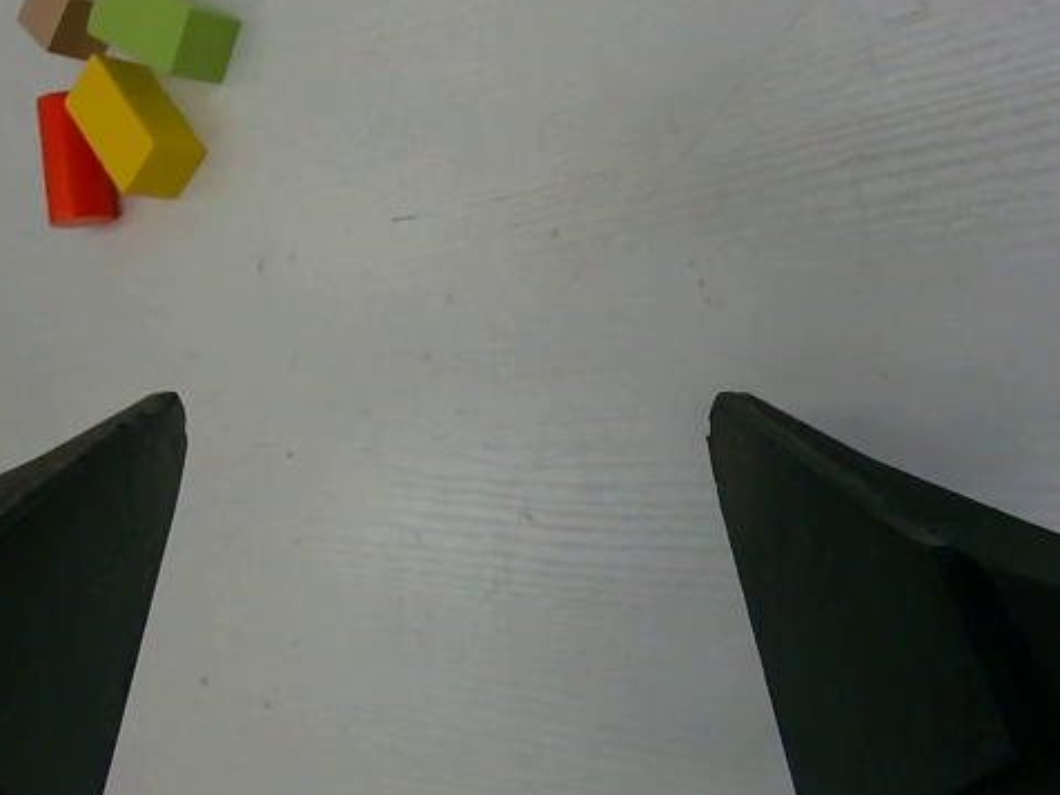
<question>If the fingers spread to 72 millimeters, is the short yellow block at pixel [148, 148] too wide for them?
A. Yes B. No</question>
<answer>B. No</answer>
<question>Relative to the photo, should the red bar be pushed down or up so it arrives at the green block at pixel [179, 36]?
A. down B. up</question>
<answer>B. up</answer>
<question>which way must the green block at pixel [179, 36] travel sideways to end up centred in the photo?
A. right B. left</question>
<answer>A. right</answer>
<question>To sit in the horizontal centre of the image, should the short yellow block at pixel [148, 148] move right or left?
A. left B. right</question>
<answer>B. right</answer>
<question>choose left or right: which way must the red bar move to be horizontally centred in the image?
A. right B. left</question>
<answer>A. right</answer>
